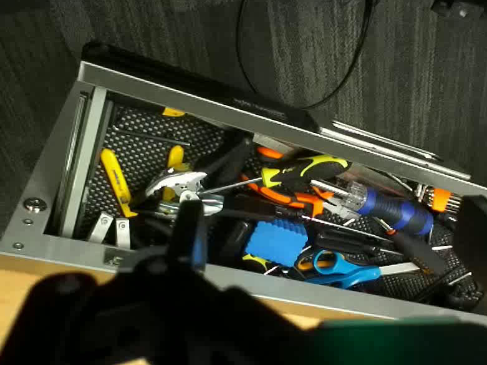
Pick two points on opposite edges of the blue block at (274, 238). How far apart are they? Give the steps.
Real size ≈ 6.1 cm
Endpoints: (254, 231), (303, 248)
Size in the image = √((303 − 254)² + (248 − 231)²) = 52 px
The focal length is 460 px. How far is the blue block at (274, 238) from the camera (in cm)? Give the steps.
Depth = focal length × real size ÷ size in the image = 460 × 6.1 ÷ 52 = 54.0 cm
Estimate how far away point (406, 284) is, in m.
0.623
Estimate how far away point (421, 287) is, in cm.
63.2
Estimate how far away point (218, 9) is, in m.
1.193
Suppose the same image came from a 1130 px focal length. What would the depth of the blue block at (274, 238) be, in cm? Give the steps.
Depth = focal length × real size ÷ size in the image = 1130 × 6.1 ÷ 52 = 132.6 cm
